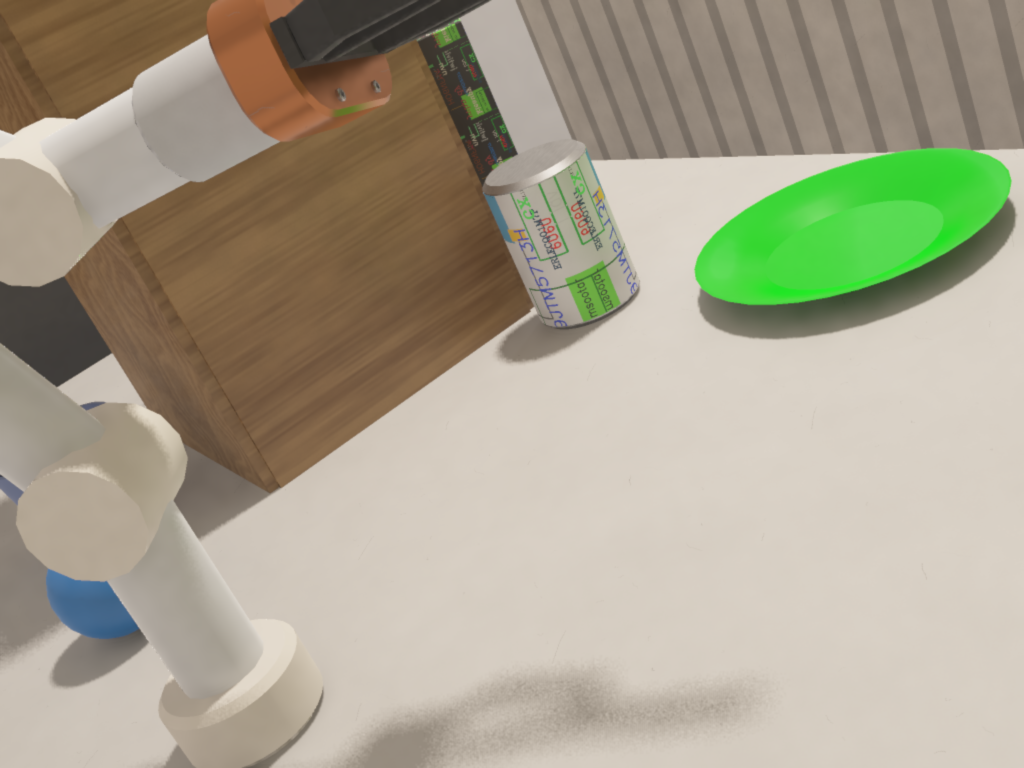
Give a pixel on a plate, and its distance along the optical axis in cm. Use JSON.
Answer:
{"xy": [852, 226], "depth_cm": 77.5}

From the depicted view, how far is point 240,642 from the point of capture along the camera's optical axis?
0.548 m

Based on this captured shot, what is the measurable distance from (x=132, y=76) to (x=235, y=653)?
0.352 metres

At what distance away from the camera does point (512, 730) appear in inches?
19.69

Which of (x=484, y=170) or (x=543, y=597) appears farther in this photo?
(x=484, y=170)

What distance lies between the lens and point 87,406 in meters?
0.847

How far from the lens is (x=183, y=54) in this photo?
1.495 feet

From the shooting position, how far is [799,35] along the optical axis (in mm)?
1173

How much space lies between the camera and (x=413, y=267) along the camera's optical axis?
32.46 inches

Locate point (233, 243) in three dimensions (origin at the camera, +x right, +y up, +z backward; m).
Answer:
(-0.172, 0.087, -0.753)

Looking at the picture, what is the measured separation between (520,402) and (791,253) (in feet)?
0.651

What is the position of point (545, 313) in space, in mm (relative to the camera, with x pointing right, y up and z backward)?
(23, 48, -828)

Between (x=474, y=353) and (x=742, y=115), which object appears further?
(x=742, y=115)

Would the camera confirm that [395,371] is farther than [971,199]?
Yes

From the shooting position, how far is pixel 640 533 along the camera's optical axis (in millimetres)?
584

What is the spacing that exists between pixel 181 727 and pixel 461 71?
1.971 feet

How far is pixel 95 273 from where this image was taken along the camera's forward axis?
82.9 cm

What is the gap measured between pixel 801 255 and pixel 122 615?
0.461 meters
